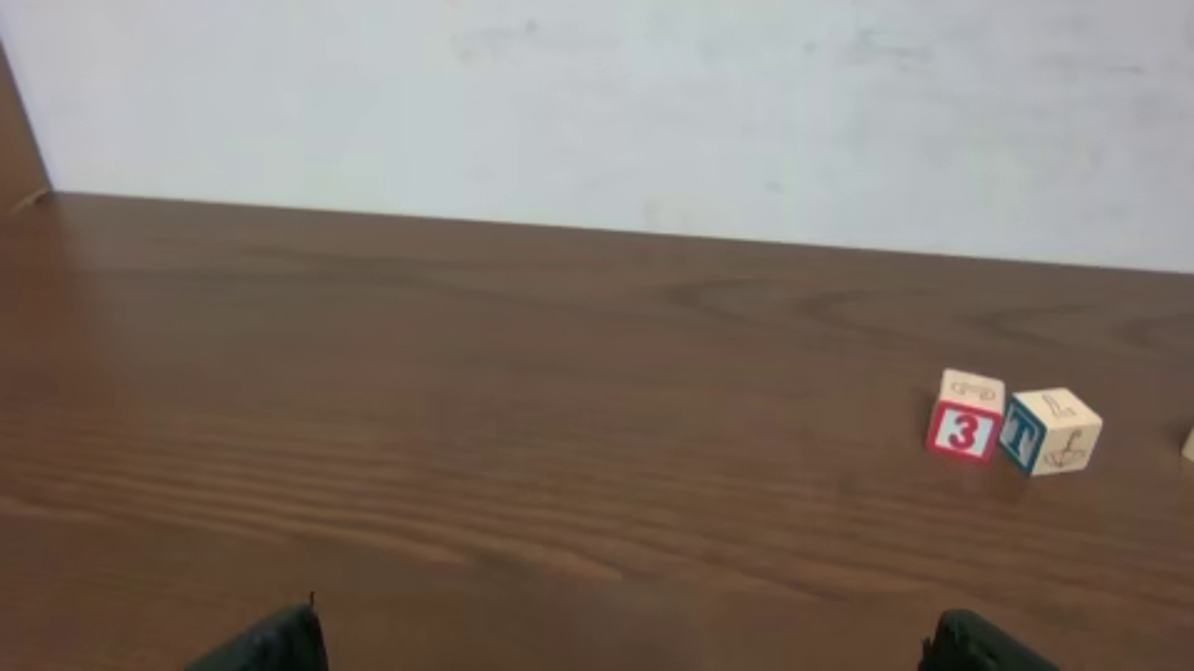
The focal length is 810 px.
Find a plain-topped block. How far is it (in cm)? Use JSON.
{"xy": [1050, 433], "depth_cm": 37.4}
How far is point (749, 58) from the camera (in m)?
0.554
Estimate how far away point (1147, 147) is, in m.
0.548
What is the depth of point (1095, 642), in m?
0.304
